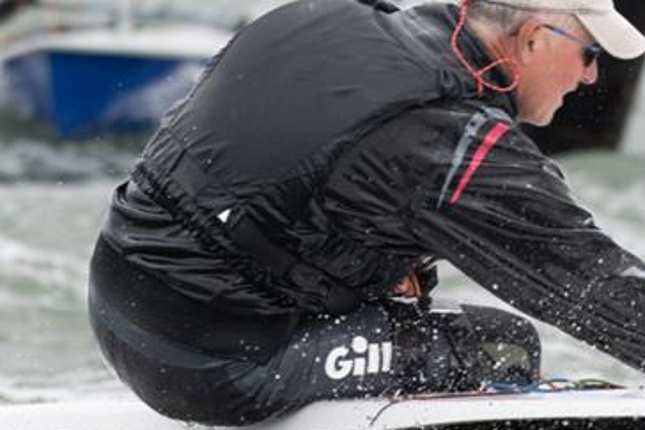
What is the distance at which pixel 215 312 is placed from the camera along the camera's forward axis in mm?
6453

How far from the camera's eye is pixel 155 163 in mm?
6412

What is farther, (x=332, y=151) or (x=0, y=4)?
(x=0, y=4)

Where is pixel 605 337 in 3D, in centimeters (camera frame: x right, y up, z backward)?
(44, -19, -620)

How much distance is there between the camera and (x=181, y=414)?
6.67 metres

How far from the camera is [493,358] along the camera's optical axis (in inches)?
271

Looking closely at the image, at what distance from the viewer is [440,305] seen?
7.00 m

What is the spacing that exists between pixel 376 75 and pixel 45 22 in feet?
35.6

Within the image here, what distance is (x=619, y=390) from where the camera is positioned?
6453 millimetres

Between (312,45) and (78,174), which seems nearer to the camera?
(312,45)

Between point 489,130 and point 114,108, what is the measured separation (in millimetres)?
10052

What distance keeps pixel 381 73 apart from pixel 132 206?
62cm

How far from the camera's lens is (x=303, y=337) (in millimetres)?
6624

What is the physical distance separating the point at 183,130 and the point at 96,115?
978cm

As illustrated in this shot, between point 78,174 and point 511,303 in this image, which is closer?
point 511,303

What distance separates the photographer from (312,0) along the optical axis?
20.9ft

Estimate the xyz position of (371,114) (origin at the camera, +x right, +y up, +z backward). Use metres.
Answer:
(0.07, 0.15, -6.06)

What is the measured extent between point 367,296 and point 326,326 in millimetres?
107

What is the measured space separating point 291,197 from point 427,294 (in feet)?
3.16

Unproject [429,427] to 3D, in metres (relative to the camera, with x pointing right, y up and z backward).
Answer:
(0.17, -0.35, -6.46)

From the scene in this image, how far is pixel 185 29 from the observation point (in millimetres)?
16279
